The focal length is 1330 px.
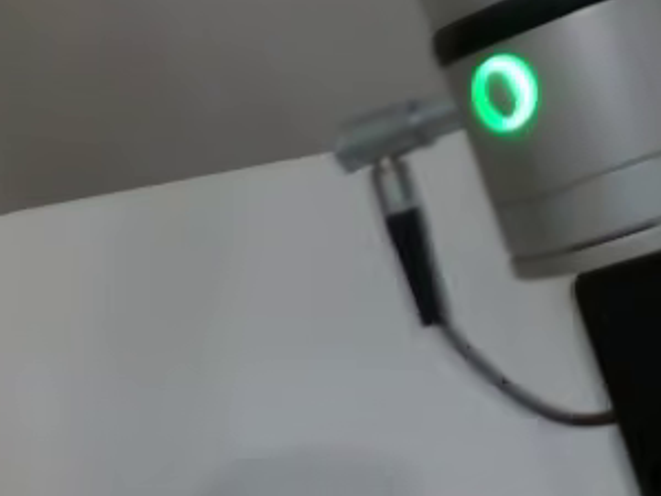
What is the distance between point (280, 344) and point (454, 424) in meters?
0.103

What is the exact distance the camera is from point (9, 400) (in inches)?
24.40

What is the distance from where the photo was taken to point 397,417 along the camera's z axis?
1.834ft

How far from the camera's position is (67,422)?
1.967 ft

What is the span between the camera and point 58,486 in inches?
22.34

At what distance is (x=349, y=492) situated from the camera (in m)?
0.530

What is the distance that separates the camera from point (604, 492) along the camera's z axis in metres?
0.502

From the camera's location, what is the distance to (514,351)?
1.885 feet

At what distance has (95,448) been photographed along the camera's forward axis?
0.582 meters

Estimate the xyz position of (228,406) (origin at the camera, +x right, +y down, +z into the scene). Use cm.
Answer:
(-4.5, 6.9, 58.7)

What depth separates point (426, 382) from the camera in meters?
0.572

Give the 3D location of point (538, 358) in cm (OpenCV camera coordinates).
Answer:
(8.9, 4.7, 56.8)

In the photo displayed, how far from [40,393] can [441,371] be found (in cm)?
18.4

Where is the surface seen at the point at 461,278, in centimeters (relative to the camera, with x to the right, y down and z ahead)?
(6.1, 1.4, 62.3)

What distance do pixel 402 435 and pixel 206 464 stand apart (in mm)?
83

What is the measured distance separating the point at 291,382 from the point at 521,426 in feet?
0.356
